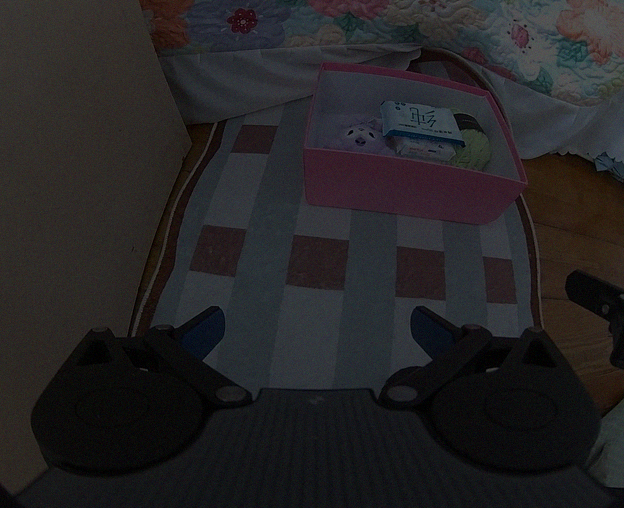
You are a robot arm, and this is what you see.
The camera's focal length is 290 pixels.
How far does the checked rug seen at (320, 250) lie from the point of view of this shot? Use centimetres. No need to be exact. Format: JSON {"value_cm": 37}
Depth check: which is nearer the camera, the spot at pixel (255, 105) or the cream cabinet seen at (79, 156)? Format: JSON {"value": "cream cabinet seen at (79, 156)"}
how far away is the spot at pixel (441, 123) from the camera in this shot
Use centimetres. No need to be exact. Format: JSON {"value_cm": 38}
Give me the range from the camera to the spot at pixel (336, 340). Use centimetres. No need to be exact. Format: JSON {"value_cm": 32}
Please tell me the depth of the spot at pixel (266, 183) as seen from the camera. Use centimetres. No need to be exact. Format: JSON {"value_cm": 42}
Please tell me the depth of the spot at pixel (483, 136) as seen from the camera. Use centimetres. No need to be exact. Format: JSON {"value_cm": 37}
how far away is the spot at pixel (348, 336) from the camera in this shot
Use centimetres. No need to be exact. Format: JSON {"value_cm": 32}
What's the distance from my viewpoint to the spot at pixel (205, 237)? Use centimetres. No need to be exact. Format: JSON {"value_cm": 38}
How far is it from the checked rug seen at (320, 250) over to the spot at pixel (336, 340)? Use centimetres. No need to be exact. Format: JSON {"value_cm": 11}
